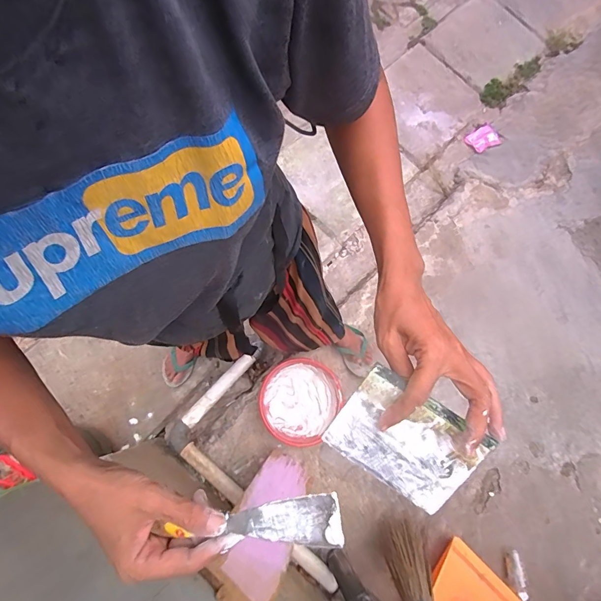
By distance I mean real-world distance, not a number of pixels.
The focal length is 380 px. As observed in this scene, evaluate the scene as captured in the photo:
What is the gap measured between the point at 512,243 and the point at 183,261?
57.46 inches

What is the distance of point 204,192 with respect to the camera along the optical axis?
0.243 metres

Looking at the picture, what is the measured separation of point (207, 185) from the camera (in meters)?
0.239

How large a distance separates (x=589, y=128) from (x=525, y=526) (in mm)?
1540

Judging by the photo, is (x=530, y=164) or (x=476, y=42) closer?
(x=530, y=164)

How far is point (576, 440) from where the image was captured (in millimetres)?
1257

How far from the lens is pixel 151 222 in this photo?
0.245 metres

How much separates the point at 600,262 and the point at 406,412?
1.554 metres

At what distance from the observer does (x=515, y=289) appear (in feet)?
4.606

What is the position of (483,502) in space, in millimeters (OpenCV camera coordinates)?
(573, 635, 1189)

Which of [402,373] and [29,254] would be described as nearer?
[29,254]

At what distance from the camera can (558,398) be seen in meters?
1.293

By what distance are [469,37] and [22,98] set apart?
2224 millimetres

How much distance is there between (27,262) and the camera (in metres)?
0.220

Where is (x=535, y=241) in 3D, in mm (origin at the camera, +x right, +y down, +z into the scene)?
(882, -222, 1419)

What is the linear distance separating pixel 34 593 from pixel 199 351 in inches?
30.18

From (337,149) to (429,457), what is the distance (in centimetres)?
31.0

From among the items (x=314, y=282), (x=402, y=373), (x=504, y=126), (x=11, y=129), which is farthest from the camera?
(x=504, y=126)

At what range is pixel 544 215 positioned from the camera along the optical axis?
1.452 metres

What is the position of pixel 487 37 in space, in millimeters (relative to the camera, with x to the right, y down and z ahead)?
(901, -1266, 1824)

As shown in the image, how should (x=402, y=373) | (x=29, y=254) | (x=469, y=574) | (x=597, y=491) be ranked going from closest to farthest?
1. (x=29, y=254)
2. (x=402, y=373)
3. (x=469, y=574)
4. (x=597, y=491)

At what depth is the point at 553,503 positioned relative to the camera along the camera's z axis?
119.9cm

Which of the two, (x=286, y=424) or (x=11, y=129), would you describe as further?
(x=286, y=424)
